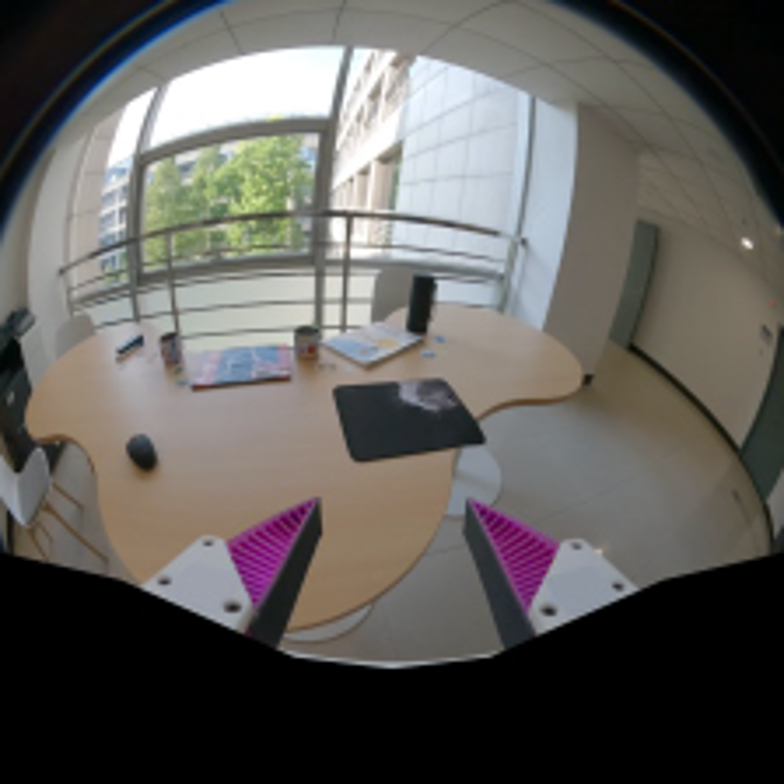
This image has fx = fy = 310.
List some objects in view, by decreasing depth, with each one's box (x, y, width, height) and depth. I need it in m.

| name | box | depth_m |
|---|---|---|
| white chair | [371, 266, 129, 252] | 1.519 |
| black cylindrical speaker | [406, 273, 32, 63] | 0.998 |
| colorful magazine | [322, 322, 102, 42] | 0.966 |
| colorful magazine | [189, 346, 101, 42] | 0.796 |
| mug | [294, 326, 28, 34] | 0.792 |
| mug | [161, 332, 21, 36] | 0.709 |
| black mouse pad | [332, 378, 154, 84] | 0.668 |
| black computer mouse | [126, 434, 32, 35] | 0.431 |

